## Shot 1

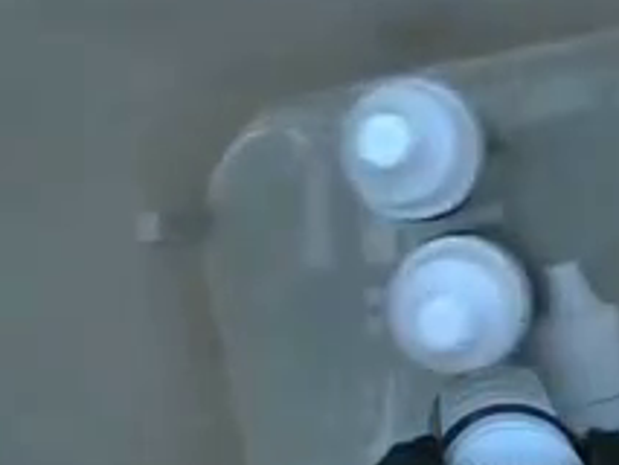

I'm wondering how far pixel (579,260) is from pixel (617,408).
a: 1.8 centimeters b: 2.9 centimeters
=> b
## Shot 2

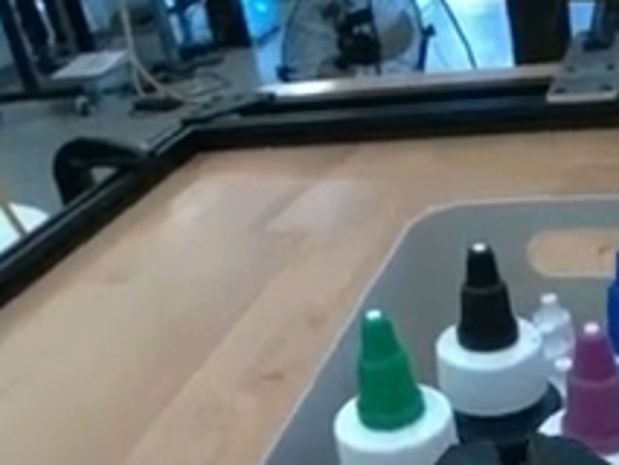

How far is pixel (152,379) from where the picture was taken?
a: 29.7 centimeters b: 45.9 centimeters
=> b
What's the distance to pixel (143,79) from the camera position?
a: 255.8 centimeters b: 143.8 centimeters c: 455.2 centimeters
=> c
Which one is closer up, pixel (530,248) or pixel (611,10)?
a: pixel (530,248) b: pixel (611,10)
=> a
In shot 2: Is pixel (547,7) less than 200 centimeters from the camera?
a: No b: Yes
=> b
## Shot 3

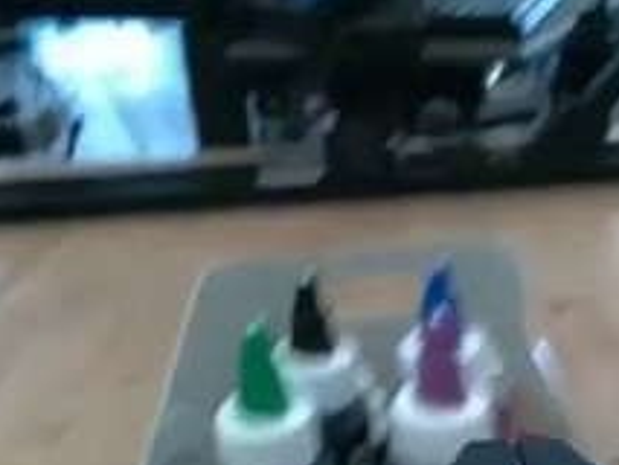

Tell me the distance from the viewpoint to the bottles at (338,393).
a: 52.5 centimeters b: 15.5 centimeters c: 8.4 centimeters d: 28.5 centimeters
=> d
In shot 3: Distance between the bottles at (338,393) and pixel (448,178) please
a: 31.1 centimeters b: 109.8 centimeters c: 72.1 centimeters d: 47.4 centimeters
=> d
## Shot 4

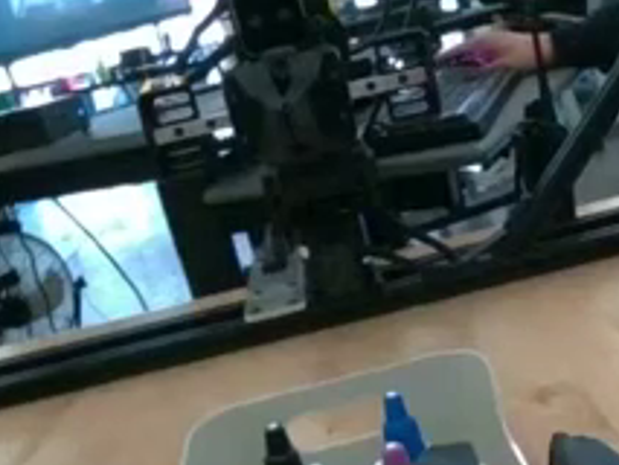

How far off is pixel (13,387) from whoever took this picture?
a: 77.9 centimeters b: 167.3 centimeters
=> a
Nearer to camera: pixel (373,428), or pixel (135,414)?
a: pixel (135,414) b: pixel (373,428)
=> b
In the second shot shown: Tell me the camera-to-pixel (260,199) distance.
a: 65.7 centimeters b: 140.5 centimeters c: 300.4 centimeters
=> a
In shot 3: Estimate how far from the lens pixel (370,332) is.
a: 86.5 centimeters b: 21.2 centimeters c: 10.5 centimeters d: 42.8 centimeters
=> d
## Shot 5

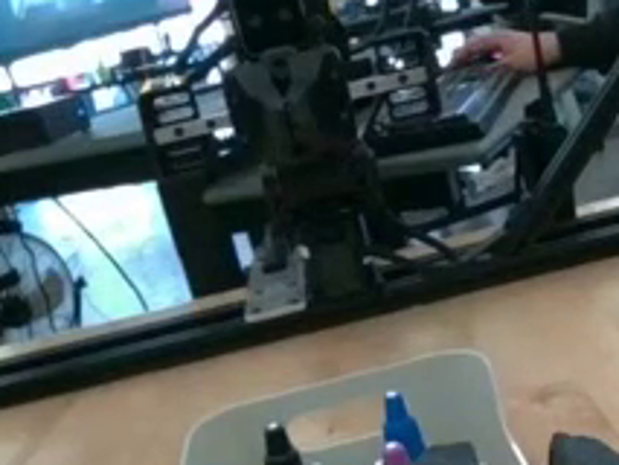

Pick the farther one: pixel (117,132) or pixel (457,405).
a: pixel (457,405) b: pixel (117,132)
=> b
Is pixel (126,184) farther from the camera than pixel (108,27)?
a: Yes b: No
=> b
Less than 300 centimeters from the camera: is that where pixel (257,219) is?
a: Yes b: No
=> a
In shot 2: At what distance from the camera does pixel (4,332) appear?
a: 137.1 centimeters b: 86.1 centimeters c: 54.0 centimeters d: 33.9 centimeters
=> c
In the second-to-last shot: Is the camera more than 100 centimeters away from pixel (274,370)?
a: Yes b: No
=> b
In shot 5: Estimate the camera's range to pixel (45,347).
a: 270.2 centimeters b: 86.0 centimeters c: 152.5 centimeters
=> b
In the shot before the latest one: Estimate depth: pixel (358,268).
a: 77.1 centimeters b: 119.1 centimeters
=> a
